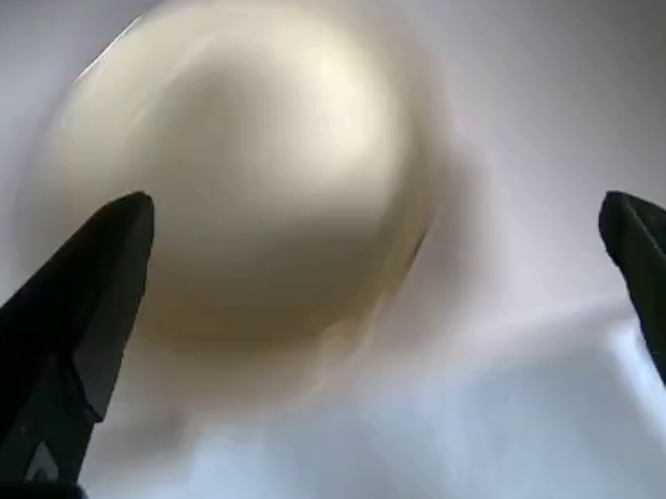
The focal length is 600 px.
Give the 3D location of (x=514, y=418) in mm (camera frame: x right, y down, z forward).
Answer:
(170, 158, 567)

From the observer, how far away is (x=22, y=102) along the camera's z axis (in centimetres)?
25.5

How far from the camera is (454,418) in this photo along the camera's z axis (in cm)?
58.0

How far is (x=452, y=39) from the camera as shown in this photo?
0.23 m

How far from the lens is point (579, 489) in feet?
1.79

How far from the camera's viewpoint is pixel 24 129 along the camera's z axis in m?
0.25

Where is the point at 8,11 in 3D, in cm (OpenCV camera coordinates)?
(-14.8, -10.8, 26.6)

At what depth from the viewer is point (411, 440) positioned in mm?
587

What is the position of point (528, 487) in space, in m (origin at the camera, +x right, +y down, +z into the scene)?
(0.180, 0.218, 0.556)

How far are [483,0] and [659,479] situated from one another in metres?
0.48

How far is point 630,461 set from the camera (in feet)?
1.77

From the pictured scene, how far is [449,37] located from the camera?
0.753 feet

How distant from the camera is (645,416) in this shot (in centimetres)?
54.0
